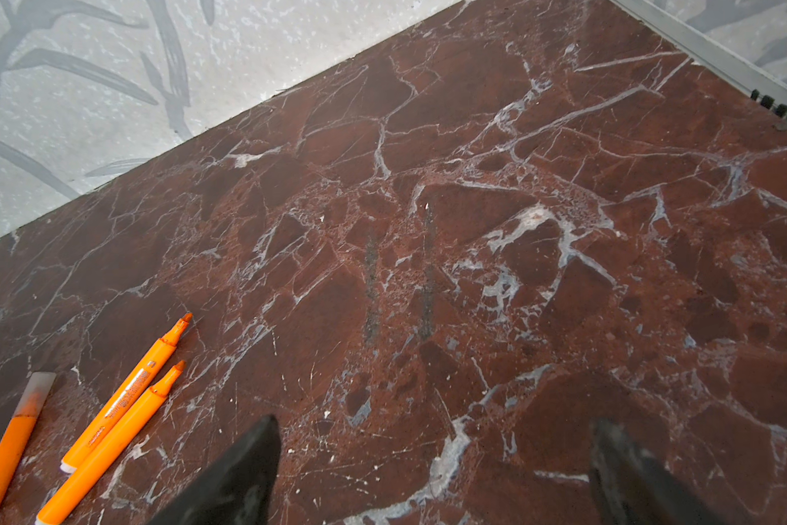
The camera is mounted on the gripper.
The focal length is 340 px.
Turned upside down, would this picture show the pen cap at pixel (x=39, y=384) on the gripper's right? yes
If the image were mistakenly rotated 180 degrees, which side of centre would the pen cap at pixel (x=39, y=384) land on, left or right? right
